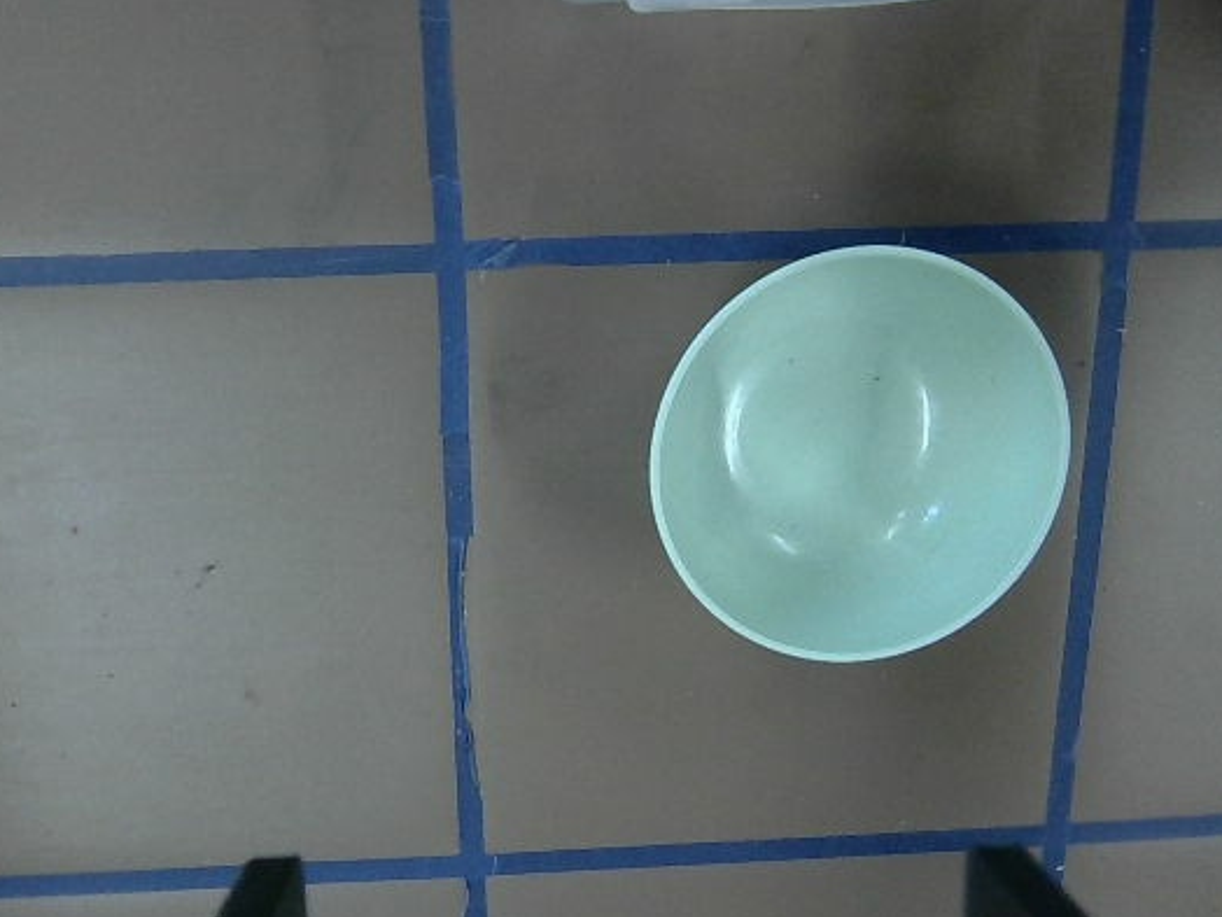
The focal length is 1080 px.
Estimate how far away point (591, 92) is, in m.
0.369
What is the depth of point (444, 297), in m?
0.384
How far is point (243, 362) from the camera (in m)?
0.387
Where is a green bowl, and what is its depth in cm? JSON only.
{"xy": [861, 435], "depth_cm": 39.9}
